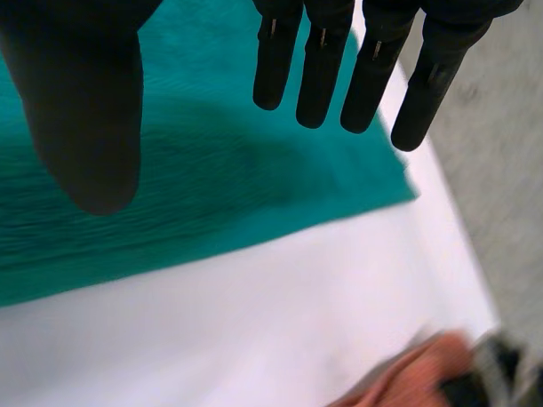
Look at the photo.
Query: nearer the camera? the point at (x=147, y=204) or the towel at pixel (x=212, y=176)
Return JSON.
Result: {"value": "point at (x=147, y=204)"}
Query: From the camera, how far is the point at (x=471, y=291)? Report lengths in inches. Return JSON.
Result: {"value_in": 18}
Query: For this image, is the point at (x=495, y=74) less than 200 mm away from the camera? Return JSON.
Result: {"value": false}
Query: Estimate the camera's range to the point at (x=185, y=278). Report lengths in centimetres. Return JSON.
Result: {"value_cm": 17}
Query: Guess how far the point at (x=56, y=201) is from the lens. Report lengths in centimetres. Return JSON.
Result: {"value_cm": 14}
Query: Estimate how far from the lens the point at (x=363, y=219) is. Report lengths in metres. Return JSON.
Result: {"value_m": 0.31}
